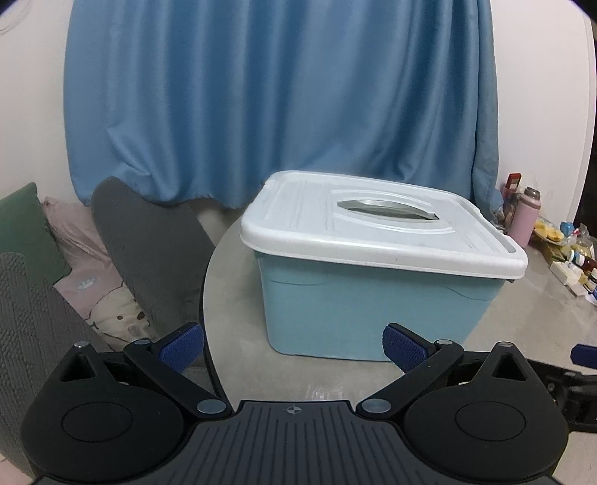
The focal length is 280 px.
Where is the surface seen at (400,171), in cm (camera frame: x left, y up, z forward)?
(-31.7, 26.3, 77.8)

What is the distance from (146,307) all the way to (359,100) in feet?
2.625

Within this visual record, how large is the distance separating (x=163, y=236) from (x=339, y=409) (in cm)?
81.1

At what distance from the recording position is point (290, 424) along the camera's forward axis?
5.4cm

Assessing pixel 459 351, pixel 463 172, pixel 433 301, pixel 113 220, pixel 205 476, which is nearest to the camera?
pixel 205 476

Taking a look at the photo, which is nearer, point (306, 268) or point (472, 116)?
point (306, 268)

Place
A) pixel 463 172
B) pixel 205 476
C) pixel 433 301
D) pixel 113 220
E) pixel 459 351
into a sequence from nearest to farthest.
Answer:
pixel 205 476 → pixel 459 351 → pixel 433 301 → pixel 113 220 → pixel 463 172

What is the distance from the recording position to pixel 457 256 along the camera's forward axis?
22.7cm

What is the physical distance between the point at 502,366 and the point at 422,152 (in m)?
0.813

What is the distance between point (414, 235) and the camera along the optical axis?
0.258 meters

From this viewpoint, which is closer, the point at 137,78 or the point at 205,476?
the point at 205,476

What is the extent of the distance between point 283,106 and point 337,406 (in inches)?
33.94

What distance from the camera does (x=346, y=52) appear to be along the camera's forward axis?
62.4 centimetres

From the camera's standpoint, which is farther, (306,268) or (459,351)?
(306,268)

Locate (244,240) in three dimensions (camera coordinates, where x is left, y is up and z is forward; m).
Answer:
(0.046, 0.016, 0.252)

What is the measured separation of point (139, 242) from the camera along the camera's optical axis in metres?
0.660

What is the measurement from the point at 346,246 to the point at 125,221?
0.628 m

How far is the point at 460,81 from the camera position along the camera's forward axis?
620mm

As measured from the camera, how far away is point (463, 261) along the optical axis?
0.227 m

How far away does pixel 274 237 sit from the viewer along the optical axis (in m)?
0.238

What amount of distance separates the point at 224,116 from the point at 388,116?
482 millimetres

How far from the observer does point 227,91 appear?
71.1 cm

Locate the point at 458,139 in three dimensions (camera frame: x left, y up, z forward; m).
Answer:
(-0.515, 0.378, 0.721)
